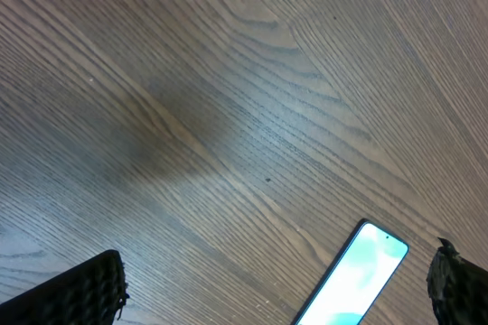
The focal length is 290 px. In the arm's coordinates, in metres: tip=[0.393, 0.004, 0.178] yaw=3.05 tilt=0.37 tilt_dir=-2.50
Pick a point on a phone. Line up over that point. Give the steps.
Phone: pixel (369, 258)
Going straight down, the gripper lands at: (211, 157)
Offset right in the image ≈ 0.173 m
Offset up in the image ≈ -0.123 m
Image right, in the arm's axes = (cos(yaw), sin(yaw)) = (cos(3.05), sin(3.05)) = (-0.996, 0.091)
Image up, in the arm's axes = (-sin(yaw), cos(yaw)) = (-0.091, -0.996)
Move = offset right * image right + offset up * image up = 0.173 * (-0.996, 0.091) + (-0.123) * (-0.091, -0.996) = (-0.161, 0.138) m
Goal = tip + move = (0.393, 0.004) + (-0.161, 0.138) = (0.232, 0.142) m
Distance to move = sqrt((-0.161)^2 + 0.138^2) = 0.212 m
Lined up before moving (within 0.02 m)? 0.212 >= 0.02, so no
